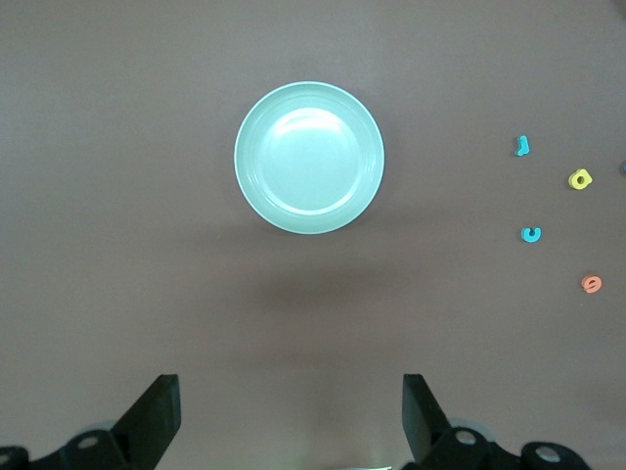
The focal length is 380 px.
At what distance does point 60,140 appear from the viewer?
0.513m

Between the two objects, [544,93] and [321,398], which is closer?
[544,93]

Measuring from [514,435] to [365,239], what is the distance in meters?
0.430

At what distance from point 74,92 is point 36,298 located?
30.9 centimetres

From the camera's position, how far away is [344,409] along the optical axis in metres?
0.618

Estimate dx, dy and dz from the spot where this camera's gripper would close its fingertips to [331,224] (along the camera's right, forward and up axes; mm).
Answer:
(31, 359, 82)

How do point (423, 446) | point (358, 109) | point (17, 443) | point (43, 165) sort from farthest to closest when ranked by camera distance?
point (17, 443)
point (43, 165)
point (358, 109)
point (423, 446)

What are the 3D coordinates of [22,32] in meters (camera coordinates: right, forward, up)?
(-0.374, 0.481, 0.263)

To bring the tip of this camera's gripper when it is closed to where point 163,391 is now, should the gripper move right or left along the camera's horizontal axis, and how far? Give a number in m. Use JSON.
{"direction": "left", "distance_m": 0.044}

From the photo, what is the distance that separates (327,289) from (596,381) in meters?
0.467

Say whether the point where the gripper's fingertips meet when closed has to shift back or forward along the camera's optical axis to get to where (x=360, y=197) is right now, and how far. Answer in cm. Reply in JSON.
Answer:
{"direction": "forward", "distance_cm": 35.4}

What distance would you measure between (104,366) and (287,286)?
1.057 feet

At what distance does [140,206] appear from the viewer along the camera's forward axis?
535mm

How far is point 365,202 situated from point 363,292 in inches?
5.54

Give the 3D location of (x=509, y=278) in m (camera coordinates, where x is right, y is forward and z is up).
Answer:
(0.290, 0.566, -0.059)

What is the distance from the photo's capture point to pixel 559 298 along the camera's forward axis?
0.574 meters

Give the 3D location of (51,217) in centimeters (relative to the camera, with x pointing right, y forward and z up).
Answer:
(-37.9, 53.8, 3.1)

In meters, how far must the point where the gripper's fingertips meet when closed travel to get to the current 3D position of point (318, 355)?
0.446

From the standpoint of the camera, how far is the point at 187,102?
50.2cm

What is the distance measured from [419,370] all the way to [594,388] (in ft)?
0.958

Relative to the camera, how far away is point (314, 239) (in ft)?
1.801

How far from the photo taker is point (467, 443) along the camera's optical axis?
3.98 inches

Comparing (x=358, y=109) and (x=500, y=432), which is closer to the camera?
(x=358, y=109)

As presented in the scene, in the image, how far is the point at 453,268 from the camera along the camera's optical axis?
0.561m

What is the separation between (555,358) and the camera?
1.967ft

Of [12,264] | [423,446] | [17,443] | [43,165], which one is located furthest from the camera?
[17,443]
